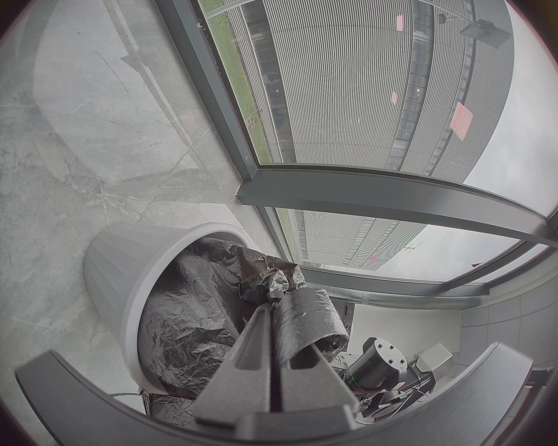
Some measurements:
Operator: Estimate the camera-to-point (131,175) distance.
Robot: 22.1 cm
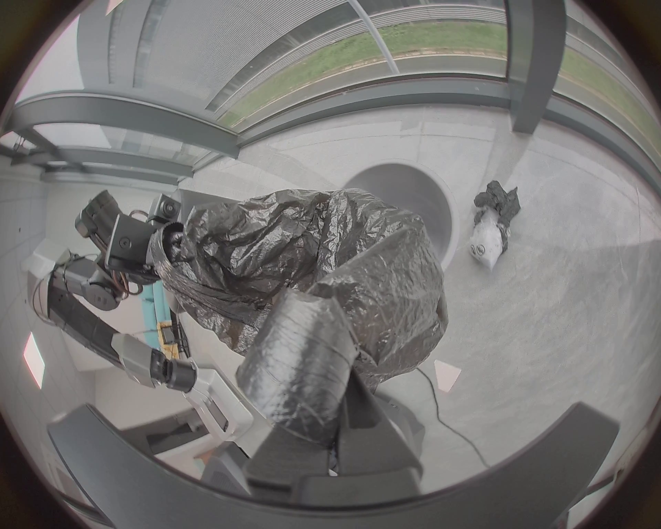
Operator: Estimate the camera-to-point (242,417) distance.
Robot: 28.3 cm
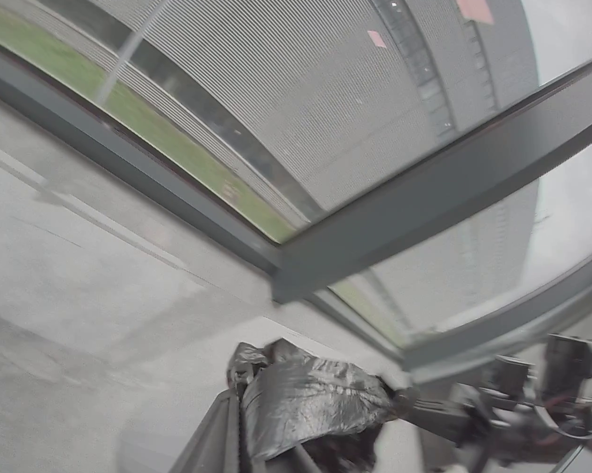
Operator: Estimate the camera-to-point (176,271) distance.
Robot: 40.2 cm
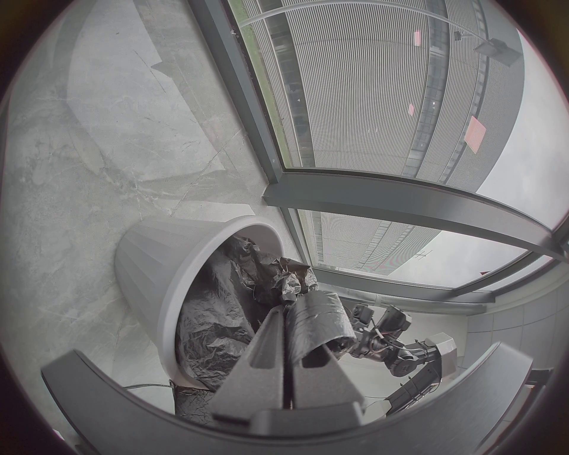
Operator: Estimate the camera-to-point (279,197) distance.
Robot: 56.1 cm
